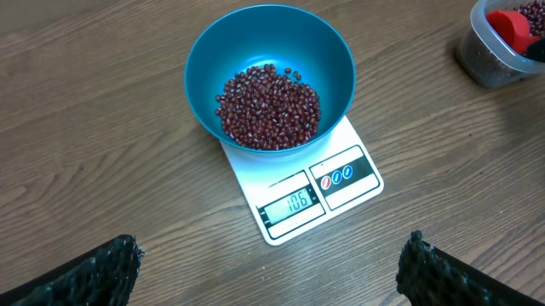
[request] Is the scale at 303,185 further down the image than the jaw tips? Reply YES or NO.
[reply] NO.
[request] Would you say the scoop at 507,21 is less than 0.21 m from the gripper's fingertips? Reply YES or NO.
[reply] NO.
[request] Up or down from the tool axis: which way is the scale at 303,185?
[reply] Down.
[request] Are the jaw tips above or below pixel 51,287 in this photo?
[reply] Above.
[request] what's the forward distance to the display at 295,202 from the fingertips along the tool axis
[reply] 0.187 m.
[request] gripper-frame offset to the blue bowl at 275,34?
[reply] Right 0.002 m, then up 0.055 m, then forward 0.281 m.
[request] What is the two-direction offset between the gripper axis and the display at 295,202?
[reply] Right 0.026 m, then down 0.116 m.
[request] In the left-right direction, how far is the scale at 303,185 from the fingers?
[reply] Right 0.035 m.
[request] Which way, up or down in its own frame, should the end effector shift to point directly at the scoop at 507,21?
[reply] Up.
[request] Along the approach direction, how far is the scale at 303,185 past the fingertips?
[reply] 0.199 m.
